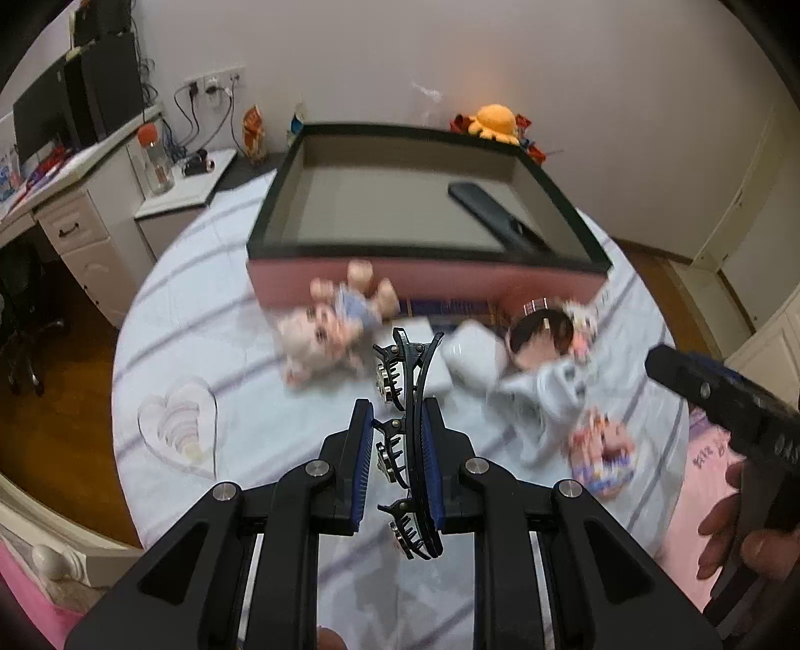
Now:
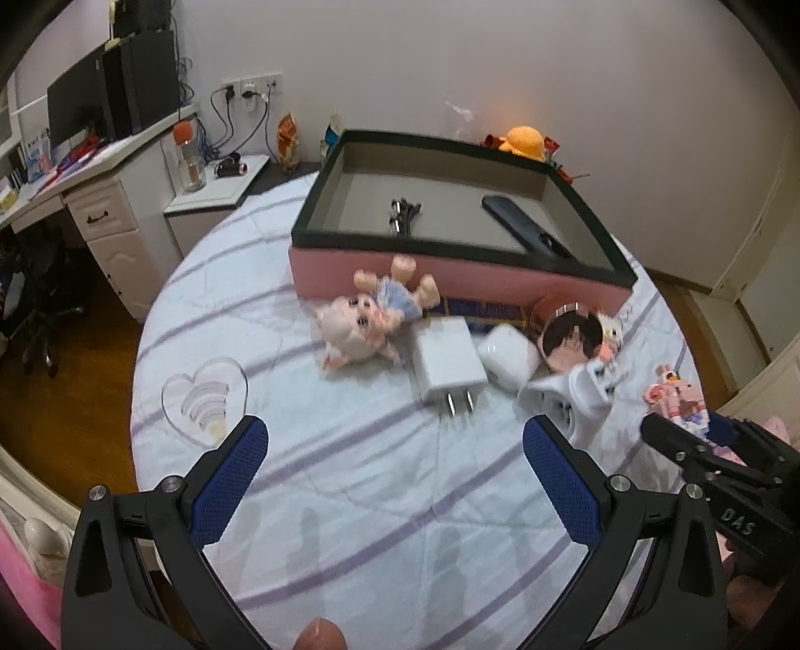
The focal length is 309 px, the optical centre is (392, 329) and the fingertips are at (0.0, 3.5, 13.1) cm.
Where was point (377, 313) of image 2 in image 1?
[334, 325]
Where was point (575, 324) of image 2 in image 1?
[544, 318]
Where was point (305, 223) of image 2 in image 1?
[261, 234]
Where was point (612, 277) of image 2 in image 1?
[584, 265]
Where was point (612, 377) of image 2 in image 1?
[583, 375]
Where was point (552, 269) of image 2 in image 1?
[520, 262]
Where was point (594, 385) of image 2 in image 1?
[563, 388]
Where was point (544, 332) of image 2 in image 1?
[511, 330]
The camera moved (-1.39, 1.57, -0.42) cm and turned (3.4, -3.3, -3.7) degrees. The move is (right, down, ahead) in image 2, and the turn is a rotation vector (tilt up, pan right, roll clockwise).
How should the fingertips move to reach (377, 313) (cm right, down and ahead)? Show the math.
Same point in image 1: (334, 325)
Lens distortion: small
Corrected for the turn = (334, 325) rotated by (-3.4, 3.3, 3.7) degrees = (352, 340)
Shift in y = 340 - 313 = 27 px
Pixels from centre = 340 - 329 = 11 px
Depth = (focal length * move down - pixels from centre * move ahead) / shift = (309 * 1.57 - 11 * (-0.42)) / 27 = (485.13 - (-4.62)) / 27 = 489.75 / 27 = 18.1 cm
Right of the camera = (x - centre x) * depth / focal length = (377 - 392) * 18.1 / 309 = -0.9 cm
Down from the camera = (y - centre y) * depth / focal length = (313 - 329) * 18.1 / 309 = -0.9 cm
Offset = (right, down, depth) - fingertips = (-0.9, -0.9, 18.1) - (0.0, 3.5, 13.1) = (-0.9, -4.4, 5.0) cm
Between the fingers? no
